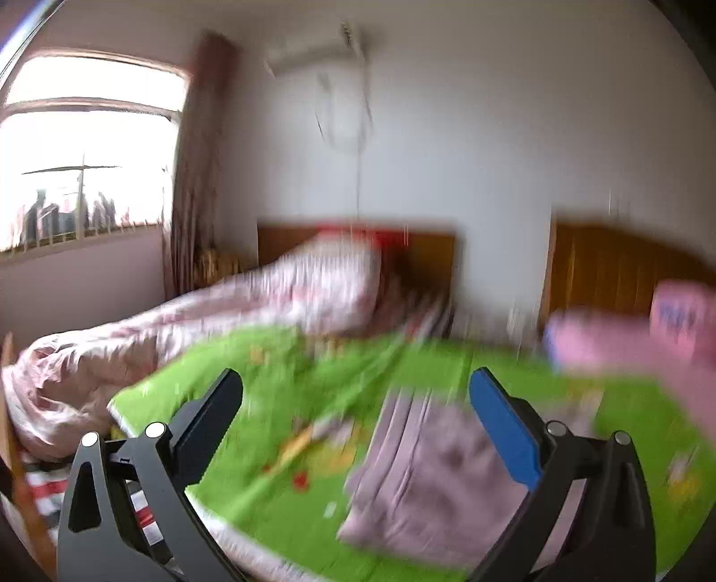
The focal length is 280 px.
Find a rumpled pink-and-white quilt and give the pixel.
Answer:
(188, 323)

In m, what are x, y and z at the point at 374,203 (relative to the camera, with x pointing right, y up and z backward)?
(0.117, 0.612, -1.778)

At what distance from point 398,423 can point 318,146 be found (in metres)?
2.022

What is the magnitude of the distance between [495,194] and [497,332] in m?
0.827

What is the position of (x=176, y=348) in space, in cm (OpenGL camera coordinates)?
(-50.8, -15.0, -65.6)

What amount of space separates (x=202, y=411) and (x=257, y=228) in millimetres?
2344

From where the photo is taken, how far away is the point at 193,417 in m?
0.070

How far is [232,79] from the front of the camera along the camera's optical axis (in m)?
2.030

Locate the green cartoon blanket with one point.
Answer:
(287, 385)

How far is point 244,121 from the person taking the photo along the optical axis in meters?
2.054

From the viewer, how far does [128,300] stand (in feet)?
5.055

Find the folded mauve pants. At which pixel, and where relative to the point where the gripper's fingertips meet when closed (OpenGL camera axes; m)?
[430,484], offset (0.070, -0.145, -0.082)

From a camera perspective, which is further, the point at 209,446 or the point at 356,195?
the point at 356,195

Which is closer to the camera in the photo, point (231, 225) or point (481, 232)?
point (481, 232)

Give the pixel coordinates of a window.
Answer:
(81,166)

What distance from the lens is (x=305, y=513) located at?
0.744 ft

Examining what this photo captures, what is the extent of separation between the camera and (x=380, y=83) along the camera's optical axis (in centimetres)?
155.9

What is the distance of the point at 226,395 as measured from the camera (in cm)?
8.9

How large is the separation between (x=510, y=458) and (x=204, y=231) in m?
2.590

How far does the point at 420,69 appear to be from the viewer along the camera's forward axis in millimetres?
1425
